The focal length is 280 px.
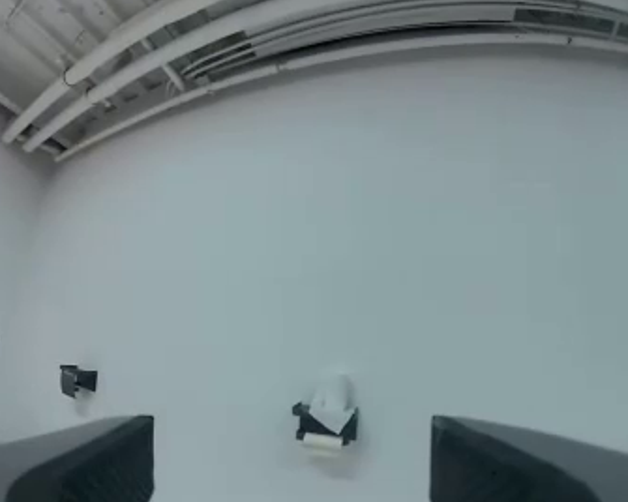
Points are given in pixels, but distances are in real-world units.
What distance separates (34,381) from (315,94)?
210.0 centimetres

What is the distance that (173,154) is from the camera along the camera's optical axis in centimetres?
124.3

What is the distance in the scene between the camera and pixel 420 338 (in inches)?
28.44

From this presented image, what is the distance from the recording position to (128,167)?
1.328 m

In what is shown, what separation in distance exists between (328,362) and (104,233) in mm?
1265

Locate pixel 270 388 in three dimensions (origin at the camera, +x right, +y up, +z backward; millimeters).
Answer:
(-124, -410, -771)

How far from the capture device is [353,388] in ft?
2.358

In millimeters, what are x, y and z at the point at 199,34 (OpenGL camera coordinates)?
(-452, 916, -976)

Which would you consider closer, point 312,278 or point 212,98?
point 312,278

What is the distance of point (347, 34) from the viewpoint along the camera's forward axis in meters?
1.127

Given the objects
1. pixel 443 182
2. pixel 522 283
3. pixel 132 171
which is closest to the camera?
pixel 522 283

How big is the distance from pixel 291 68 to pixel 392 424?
137.2 centimetres

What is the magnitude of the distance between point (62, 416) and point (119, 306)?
0.694 m

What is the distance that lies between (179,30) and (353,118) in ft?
3.529

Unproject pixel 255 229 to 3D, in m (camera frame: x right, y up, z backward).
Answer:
(-0.202, 0.077, -0.969)

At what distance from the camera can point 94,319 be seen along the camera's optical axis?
41.27 inches

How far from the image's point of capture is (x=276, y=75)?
4.065 ft

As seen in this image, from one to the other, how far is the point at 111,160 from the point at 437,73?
5.734 ft

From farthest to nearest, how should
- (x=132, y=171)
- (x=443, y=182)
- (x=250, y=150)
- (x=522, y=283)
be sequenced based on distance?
(x=132, y=171)
(x=250, y=150)
(x=443, y=182)
(x=522, y=283)

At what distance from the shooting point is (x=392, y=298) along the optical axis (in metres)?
0.777

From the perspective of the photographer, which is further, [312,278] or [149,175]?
[149,175]

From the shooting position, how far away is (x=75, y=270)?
3.925 feet

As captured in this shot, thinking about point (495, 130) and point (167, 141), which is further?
point (167, 141)
